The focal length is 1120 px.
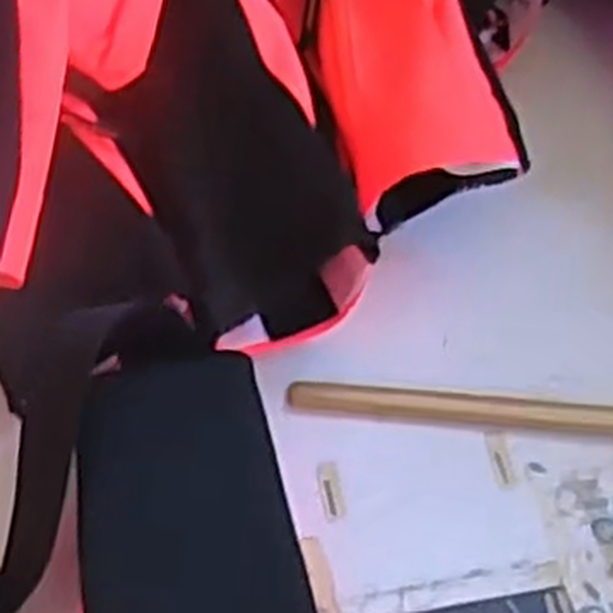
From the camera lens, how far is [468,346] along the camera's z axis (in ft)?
1.866

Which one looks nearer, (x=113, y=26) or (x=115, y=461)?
(x=115, y=461)

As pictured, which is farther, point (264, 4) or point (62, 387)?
point (264, 4)

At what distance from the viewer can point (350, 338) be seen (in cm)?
55.9

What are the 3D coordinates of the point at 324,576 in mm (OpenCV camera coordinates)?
(8, 118, 494)

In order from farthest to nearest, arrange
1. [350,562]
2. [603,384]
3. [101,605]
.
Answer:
[603,384] → [350,562] → [101,605]

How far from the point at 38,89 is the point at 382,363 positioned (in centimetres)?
21.1

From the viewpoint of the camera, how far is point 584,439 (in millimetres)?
539

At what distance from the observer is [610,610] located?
49.2 centimetres

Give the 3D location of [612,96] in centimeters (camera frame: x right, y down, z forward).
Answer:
(17.5, -12.0, 64.5)

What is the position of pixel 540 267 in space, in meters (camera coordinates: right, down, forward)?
(0.123, -0.020, 0.595)

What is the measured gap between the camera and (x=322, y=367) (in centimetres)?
55.1

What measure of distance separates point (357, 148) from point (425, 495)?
177mm

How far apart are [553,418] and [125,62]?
0.271 meters

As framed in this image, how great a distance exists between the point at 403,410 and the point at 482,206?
0.131 meters

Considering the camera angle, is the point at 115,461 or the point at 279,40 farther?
the point at 279,40

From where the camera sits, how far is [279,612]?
456mm

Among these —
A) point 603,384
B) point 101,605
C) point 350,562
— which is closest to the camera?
point 101,605

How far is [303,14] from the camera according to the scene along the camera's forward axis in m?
0.610

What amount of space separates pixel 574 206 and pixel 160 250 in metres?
0.235

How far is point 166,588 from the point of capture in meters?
0.453

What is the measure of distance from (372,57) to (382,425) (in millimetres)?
187

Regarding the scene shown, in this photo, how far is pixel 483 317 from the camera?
22.79 inches
